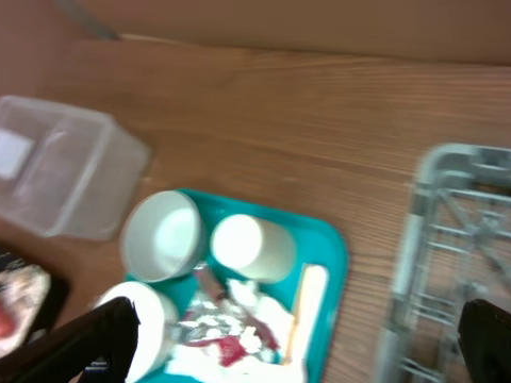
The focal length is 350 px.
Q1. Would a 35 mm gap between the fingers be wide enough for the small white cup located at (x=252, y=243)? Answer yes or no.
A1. no

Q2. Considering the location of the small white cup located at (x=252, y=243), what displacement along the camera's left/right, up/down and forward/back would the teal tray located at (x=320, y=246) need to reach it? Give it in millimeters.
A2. left: 73, up: 13, back: 62

